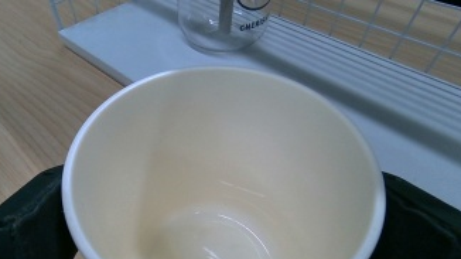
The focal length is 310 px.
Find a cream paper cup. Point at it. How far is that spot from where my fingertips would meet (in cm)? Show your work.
Where the fingertips would meet: at (211, 187), depth ≈ 11.2 cm
Cream paper cup: at (221, 205), depth ≈ 15.1 cm
Ahead = object depth - fingertip depth = 15.1 - 11.2 = 3.9 cm
Right of the fingertips ≈ 0.8 cm
Down from the fingertips ≈ 1.1 cm
Total distance = √(ahead² + right² + down²) = √(3.9² + 0.8² + 1.1²) = 4.1 cm
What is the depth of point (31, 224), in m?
0.067
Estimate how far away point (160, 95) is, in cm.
10.4
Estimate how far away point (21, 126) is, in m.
0.221
